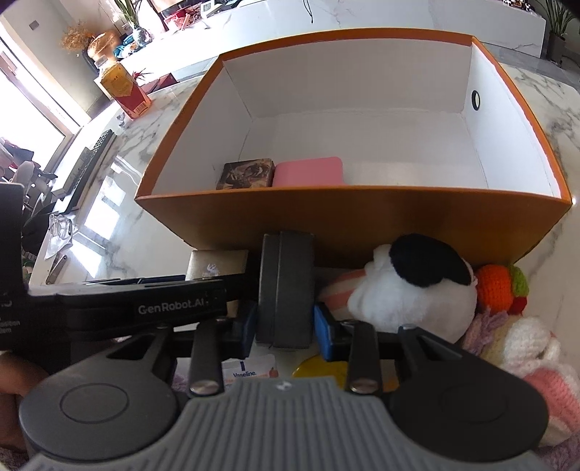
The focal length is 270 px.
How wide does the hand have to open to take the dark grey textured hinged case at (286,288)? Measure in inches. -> 1 inch.
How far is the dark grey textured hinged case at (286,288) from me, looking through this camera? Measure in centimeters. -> 14 centimeters.
